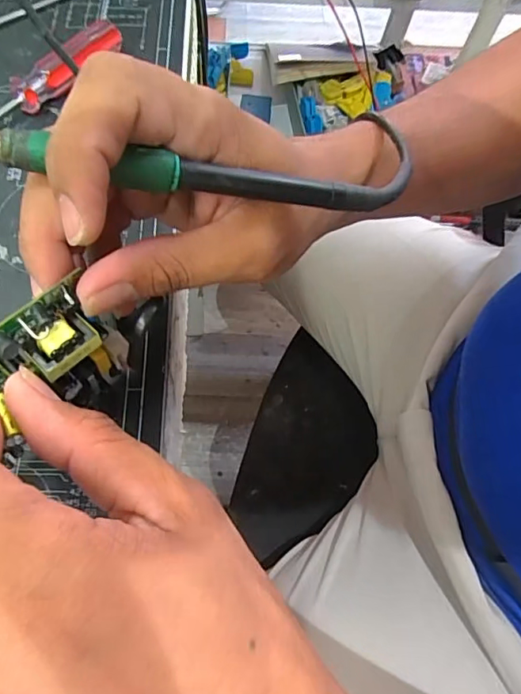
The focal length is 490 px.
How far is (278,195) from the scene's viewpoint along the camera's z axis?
17.8 centimetres

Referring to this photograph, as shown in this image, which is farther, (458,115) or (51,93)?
(51,93)

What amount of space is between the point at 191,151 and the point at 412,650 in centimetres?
34.8

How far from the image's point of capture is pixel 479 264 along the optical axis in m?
0.469

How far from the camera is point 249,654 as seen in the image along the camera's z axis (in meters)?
0.117

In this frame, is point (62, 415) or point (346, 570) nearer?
point (62, 415)

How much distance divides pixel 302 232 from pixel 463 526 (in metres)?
0.244

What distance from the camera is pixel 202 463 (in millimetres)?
1012

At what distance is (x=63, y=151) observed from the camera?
0.130 metres

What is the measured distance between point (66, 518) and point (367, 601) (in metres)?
0.327

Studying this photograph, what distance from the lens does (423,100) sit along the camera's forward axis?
279 millimetres

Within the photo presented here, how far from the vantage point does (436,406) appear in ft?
1.224

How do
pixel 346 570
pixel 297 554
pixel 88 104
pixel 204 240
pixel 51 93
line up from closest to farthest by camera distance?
pixel 88 104
pixel 204 240
pixel 51 93
pixel 346 570
pixel 297 554

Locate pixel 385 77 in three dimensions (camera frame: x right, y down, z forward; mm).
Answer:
(225, -499, 923)

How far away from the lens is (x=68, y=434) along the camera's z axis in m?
0.132

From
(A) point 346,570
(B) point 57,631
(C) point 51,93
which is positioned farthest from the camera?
(A) point 346,570

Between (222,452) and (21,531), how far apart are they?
0.948 meters

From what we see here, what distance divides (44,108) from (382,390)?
1.216 ft

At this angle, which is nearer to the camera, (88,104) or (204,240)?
(88,104)

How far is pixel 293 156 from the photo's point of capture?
0.638 ft

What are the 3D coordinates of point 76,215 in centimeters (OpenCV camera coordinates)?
(-5.4, -3.8, 13.7)

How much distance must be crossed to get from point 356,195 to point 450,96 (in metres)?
0.141

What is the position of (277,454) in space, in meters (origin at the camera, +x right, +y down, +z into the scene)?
(0.016, 0.115, 0.528)
